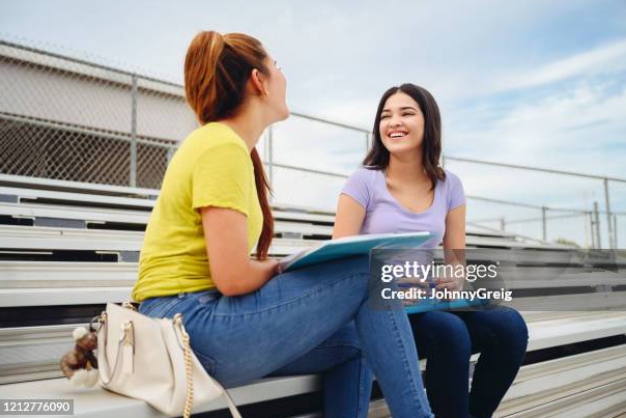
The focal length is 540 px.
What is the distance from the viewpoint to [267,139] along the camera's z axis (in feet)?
17.1

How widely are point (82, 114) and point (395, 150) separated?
4.89m

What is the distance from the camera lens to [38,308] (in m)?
1.64

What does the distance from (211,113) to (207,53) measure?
5.4 inches

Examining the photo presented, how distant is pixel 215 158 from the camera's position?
3.66ft

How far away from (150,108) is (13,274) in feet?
14.6

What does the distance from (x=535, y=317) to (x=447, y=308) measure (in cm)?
149

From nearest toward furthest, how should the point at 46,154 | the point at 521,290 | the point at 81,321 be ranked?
the point at 81,321 < the point at 521,290 < the point at 46,154

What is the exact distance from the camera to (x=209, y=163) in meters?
1.11

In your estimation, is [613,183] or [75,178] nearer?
[75,178]

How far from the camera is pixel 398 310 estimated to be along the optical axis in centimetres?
123

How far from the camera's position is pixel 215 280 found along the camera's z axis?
113cm

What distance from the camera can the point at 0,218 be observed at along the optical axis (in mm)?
2597

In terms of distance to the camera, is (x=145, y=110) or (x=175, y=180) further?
(x=145, y=110)

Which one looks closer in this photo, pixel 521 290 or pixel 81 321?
pixel 81 321

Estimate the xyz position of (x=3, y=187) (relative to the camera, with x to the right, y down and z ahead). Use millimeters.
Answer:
(-1846, -130, 3211)

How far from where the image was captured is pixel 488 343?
64.1 inches

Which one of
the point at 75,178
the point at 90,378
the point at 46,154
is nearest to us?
the point at 90,378

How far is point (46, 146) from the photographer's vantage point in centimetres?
464

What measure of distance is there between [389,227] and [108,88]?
418 centimetres

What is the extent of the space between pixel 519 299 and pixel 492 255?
0.65 m

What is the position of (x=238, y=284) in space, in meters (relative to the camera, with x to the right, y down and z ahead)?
(-0.16, 0.16, 1.13)

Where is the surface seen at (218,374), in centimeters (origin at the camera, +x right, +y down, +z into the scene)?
(-20, 35, 114)
